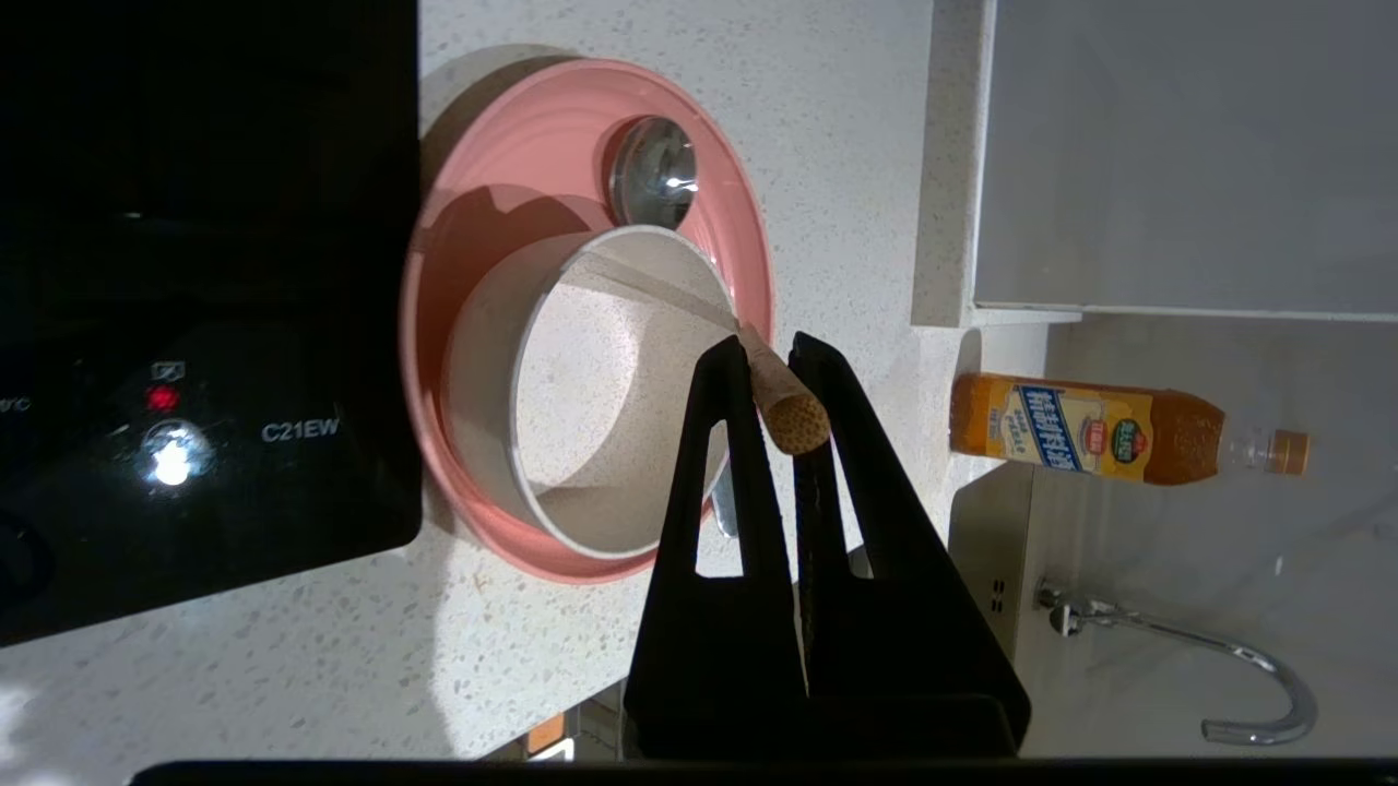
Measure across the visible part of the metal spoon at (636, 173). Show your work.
Actual size ≈ 3.9 cm
Opposite edges: (604, 173), (696, 173)
Size in the image = 696 - 604 = 92 px
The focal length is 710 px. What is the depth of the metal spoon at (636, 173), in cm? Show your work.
Depth = focal length × actual size / size in the image = 710 × 3.9 / 92 = 30.1 cm
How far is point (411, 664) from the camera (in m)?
0.252
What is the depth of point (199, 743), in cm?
20.2
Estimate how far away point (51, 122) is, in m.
0.158
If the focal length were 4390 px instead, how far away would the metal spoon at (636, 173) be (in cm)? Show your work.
Depth = focal length × actual size / size in the image = 4390 × 3.9 / 92 = 186.1 cm
